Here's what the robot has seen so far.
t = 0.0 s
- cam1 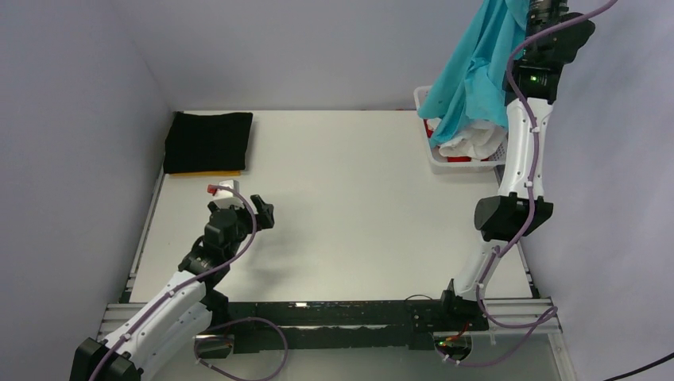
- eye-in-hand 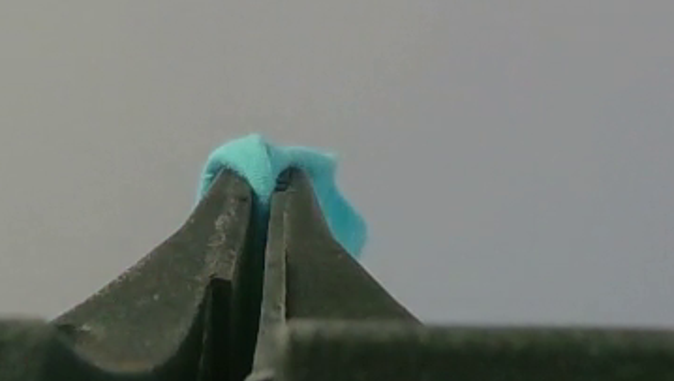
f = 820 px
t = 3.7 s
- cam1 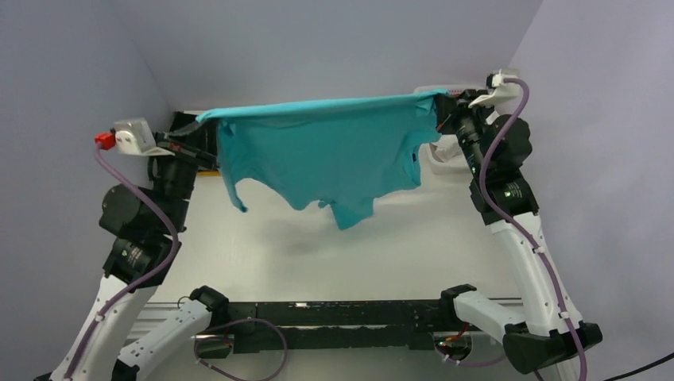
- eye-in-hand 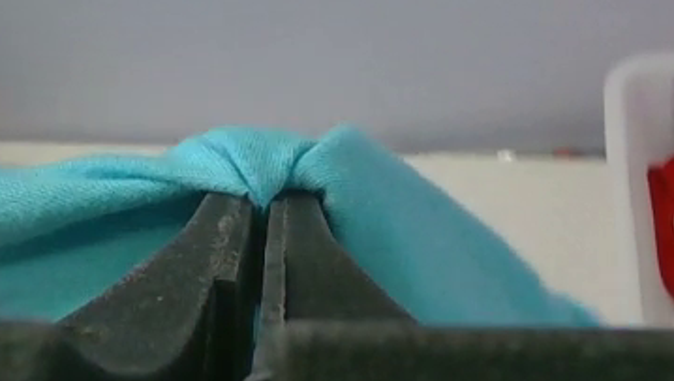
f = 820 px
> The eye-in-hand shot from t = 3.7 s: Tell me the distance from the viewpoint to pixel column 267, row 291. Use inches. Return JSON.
{"answer_in": 3.6}
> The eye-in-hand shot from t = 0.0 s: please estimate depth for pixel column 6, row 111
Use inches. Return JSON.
{"answer_in": 16.9}
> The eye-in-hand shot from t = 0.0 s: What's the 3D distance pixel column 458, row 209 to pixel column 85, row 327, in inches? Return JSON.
{"answer_in": 13.3}
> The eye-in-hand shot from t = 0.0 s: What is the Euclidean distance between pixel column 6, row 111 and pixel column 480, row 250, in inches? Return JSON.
{"answer_in": 10.1}
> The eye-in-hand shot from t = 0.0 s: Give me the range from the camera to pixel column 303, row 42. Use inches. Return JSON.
{"answer_in": 15.6}
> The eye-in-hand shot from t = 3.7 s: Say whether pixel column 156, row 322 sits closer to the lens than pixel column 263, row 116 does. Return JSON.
{"answer": true}
